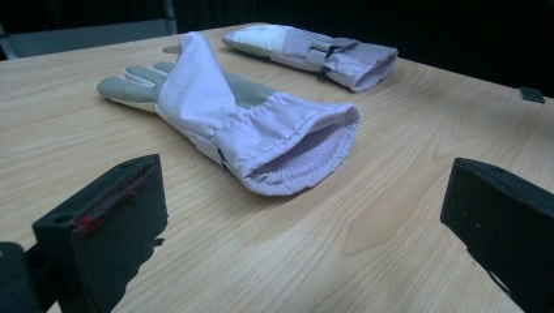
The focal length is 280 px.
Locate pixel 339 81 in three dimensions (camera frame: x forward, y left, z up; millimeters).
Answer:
(331, -72, 88)

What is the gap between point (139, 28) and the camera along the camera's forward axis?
153.8 centimetres

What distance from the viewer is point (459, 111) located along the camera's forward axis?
0.986 feet

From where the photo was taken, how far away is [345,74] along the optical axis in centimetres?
32.0

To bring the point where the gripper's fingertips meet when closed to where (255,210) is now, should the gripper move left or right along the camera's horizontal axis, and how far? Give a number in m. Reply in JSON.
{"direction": "left", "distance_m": 0.023}

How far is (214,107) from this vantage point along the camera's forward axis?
21.0 cm

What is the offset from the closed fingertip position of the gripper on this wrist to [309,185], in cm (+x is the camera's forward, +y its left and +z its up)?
(7.6, -1.2, -1.2)

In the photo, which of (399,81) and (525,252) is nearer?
(525,252)

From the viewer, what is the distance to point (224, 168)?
0.206 m

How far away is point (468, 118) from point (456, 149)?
7.2 cm

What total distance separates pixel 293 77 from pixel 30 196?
0.282m

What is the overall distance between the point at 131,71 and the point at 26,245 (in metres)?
0.213

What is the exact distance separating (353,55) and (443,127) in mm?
136

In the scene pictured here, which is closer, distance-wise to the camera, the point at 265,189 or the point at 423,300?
the point at 423,300

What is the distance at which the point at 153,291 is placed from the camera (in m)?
0.131

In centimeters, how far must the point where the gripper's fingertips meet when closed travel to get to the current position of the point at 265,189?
5.9

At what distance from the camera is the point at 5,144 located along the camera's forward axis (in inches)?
8.57

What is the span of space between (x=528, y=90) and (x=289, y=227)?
1.222 ft

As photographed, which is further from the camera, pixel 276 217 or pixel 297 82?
pixel 297 82

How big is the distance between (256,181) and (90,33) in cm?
161.6

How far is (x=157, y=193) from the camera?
0.278 feet

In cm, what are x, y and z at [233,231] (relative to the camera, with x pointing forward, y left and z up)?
(16.1, 2.5, -4.2)

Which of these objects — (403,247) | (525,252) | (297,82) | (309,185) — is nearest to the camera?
(525,252)

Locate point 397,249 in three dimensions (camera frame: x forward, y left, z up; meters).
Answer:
(0.156, -0.067, -0.052)

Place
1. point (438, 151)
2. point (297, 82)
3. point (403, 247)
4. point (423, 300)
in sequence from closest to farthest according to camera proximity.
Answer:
point (423, 300) → point (403, 247) → point (438, 151) → point (297, 82)

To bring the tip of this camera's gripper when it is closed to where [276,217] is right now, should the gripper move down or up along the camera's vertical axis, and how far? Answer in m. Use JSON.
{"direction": "down", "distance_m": 0.029}

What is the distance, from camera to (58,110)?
0.873 feet
